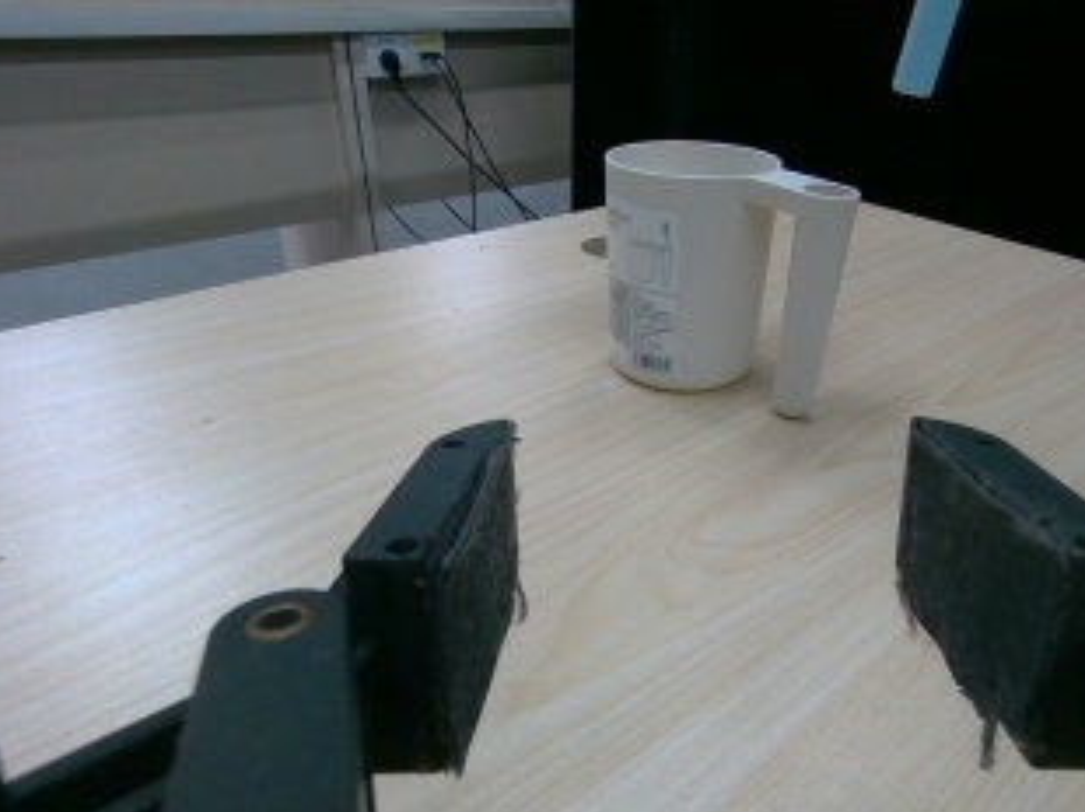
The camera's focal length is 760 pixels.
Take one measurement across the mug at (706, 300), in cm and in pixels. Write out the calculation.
Actual size ≈ 11.3 cm
Opposite edges: (687, 389), (739, 150)
Apparent size = √((739 − 687)² + (389 − 150)²) = 245 px
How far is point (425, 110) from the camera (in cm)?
150.8
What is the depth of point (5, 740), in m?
0.183
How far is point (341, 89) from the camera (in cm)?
140.5
